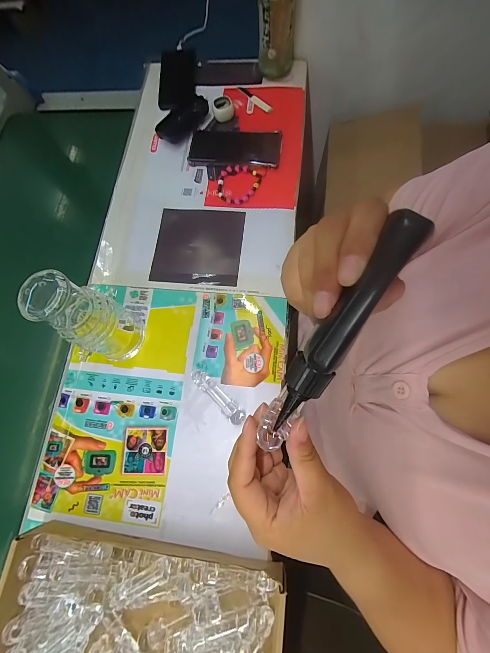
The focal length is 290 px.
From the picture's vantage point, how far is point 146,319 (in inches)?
18.16

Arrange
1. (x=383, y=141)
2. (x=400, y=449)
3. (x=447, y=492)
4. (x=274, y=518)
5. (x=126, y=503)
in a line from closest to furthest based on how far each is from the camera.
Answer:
(x=274, y=518) < (x=447, y=492) < (x=400, y=449) < (x=126, y=503) < (x=383, y=141)

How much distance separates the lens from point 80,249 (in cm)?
82.9

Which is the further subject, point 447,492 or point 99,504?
point 99,504

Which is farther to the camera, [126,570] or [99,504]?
[99,504]

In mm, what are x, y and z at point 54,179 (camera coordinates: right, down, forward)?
(-497, -384, 755)

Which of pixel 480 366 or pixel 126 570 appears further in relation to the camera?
pixel 126 570

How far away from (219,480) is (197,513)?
0.156 feet

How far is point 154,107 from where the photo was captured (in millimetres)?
572

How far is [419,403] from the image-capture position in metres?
0.245

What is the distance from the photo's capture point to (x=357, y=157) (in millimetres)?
658

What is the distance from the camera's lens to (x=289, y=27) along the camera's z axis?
0.477 meters

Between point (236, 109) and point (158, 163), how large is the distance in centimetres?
18.6

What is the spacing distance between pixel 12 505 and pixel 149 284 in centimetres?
77.7

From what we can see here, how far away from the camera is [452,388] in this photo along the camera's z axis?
0.238 metres

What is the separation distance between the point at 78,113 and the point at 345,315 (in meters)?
0.845

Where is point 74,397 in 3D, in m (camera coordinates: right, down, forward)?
(-0.254, 0.105, 0.431)

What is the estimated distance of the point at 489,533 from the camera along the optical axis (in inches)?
7.43

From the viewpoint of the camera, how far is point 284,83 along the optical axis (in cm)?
57.4

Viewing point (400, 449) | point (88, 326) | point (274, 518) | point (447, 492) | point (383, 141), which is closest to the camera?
point (274, 518)

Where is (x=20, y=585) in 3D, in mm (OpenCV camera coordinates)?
(-255, 294, 329)

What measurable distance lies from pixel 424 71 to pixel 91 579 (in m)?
1.058

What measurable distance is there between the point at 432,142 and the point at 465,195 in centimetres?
57.9
